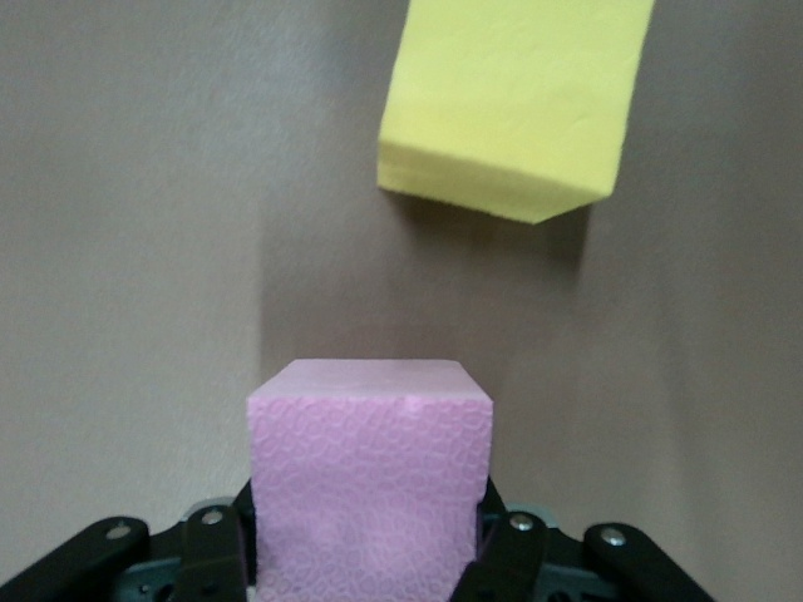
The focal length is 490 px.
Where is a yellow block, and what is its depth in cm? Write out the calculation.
Position in the image: (513, 100)
Opposite edges: (392, 69), (627, 119)
Apparent size = √((627 − 392)² + (119 − 69)²) = 240 px
Real size ≈ 5.9 cm
Distance = focal length × real size ÷ apparent size = 490 × 5.9 ÷ 240 = 12.0 cm
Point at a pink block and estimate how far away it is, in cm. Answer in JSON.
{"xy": [369, 482], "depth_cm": 11.7}
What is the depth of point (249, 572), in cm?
11.8
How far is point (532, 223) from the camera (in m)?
0.178
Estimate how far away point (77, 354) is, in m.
0.171
